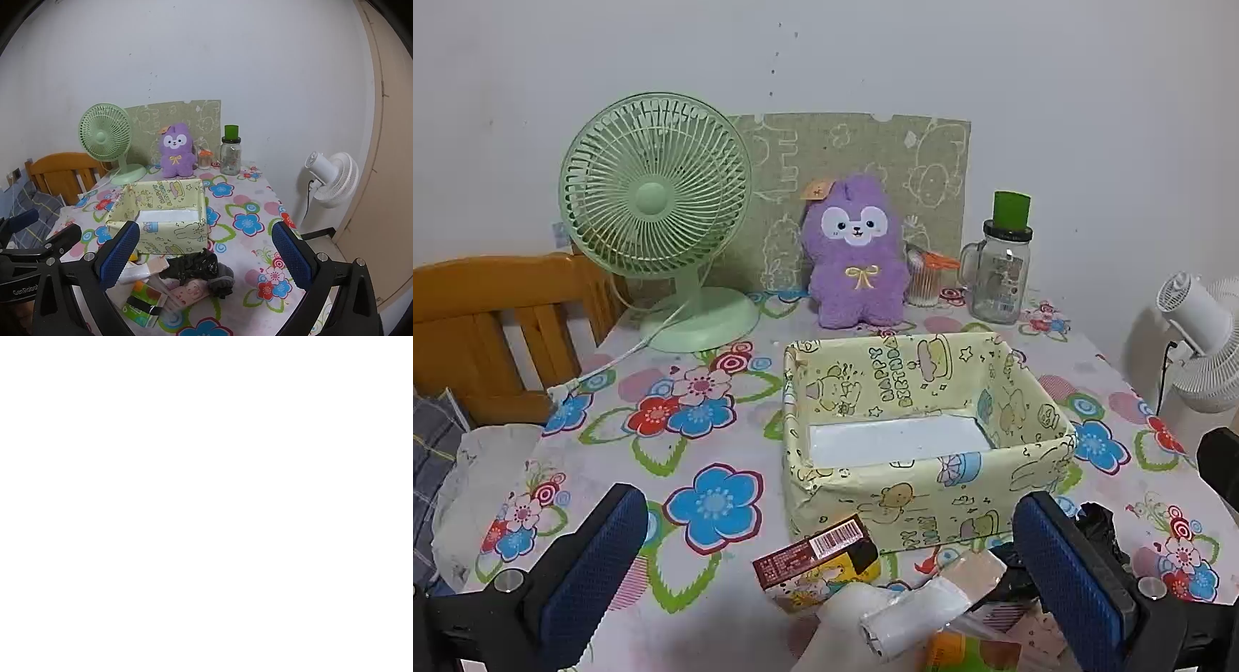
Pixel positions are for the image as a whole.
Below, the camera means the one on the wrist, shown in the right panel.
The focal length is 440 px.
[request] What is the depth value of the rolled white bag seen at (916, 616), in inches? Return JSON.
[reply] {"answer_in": 8}
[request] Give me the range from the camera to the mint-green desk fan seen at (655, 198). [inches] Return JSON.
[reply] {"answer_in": 16}
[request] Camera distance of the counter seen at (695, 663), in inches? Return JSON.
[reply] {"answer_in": 8}
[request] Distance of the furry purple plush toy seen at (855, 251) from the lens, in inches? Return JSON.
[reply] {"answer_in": 23}
